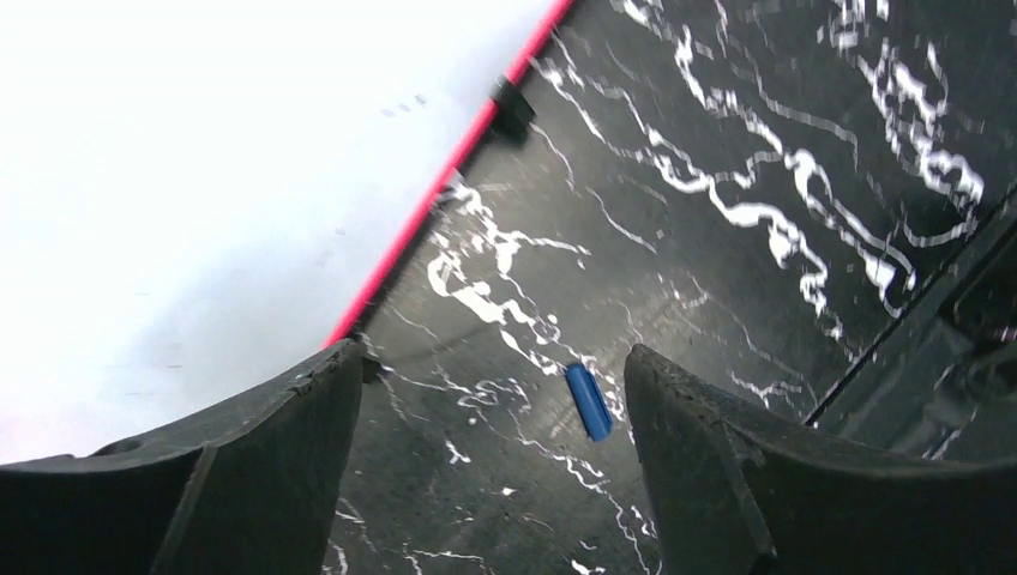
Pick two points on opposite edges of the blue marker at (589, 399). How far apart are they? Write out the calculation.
Actual span ≈ 4.3 cm
Opposite edges: (575, 363), (604, 437)
Span in pixels = √((604 − 575)² + (437 − 363)²) = 79 px
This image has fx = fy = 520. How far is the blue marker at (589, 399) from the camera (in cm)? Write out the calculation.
Distance from the camera = focal length × actual span / span in pixels = 520 × 4.3 / 79 = 28.3 cm
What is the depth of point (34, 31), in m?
0.14
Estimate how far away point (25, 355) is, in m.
0.17
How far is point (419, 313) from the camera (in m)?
0.29
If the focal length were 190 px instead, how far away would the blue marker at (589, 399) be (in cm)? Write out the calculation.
Distance from the camera = focal length × actual span / span in pixels = 190 × 4.3 / 79 = 10.3 cm
